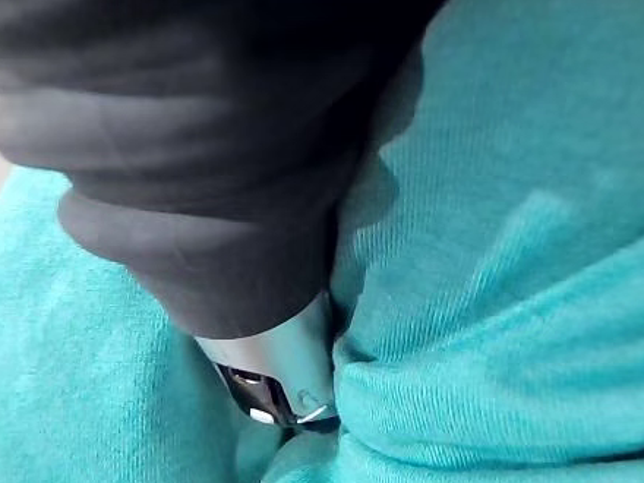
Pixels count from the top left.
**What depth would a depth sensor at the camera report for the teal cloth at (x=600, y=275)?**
5.7 cm

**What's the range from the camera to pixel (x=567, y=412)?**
5.8 cm

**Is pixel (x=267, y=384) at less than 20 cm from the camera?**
Yes

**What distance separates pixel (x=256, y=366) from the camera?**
7.7 cm

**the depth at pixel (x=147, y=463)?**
7.8 cm

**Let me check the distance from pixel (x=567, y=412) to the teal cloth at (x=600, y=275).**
2.0 cm

